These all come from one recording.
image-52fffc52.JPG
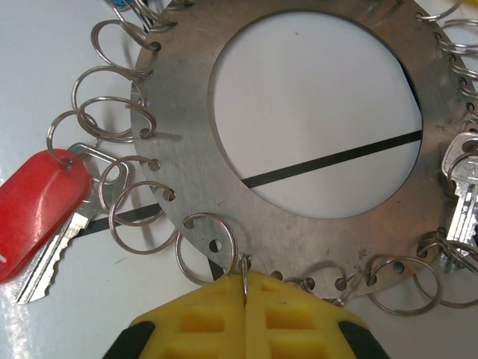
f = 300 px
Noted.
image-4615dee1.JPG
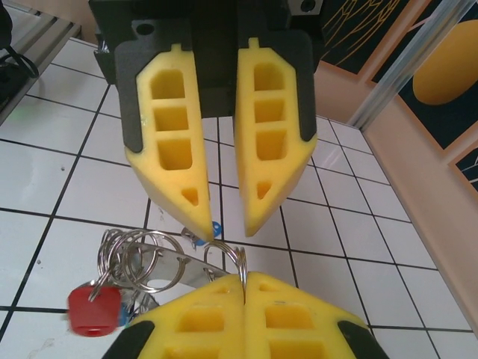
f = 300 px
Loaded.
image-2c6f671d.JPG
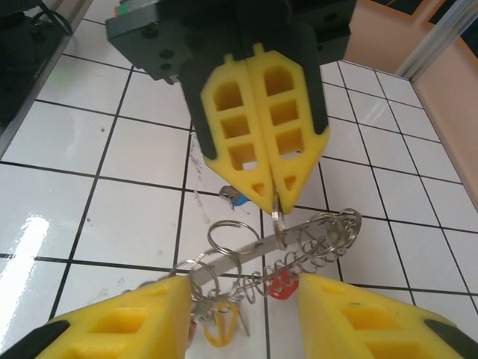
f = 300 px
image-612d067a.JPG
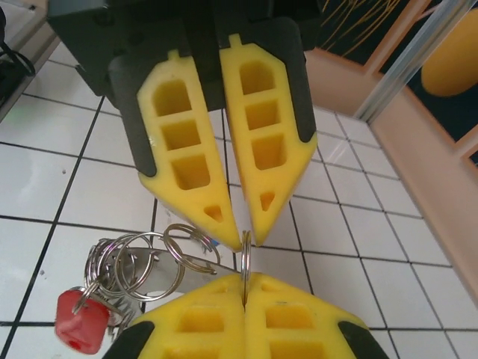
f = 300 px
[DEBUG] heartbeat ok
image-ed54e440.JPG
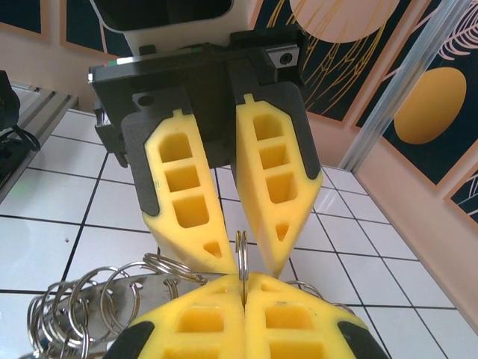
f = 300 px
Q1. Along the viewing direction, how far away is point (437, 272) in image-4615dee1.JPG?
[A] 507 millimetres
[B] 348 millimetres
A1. A

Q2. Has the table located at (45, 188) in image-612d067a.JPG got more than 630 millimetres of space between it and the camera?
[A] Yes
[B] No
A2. B

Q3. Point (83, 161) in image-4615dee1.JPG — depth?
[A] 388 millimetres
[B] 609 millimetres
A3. A

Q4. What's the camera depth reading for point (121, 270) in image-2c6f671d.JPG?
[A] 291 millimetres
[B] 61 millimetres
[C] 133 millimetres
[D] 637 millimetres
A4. A

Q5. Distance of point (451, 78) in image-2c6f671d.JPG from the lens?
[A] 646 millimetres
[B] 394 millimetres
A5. A

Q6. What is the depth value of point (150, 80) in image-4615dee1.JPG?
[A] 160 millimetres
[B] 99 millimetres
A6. B

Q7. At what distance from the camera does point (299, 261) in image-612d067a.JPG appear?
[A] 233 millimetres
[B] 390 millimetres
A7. B

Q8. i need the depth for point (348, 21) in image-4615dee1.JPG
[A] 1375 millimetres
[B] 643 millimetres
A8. B

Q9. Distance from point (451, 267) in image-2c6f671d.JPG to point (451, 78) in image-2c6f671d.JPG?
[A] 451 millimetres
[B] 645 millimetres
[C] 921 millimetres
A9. A

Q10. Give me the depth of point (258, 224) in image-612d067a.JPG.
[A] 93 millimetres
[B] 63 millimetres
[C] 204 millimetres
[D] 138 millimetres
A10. A

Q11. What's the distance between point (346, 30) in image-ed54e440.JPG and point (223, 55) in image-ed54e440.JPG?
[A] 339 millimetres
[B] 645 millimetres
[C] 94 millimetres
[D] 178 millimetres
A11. B

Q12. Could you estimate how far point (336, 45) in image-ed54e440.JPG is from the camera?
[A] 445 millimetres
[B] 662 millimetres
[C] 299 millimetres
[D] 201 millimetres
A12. B

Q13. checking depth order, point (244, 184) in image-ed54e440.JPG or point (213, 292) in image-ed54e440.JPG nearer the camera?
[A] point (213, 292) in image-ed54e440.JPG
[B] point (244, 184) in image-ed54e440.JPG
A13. A

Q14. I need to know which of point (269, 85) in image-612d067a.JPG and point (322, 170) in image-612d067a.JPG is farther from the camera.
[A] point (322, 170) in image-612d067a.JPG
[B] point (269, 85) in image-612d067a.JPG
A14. A

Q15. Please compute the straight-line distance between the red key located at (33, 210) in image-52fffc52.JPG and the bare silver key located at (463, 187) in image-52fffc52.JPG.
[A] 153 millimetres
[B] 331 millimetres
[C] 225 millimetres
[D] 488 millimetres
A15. A

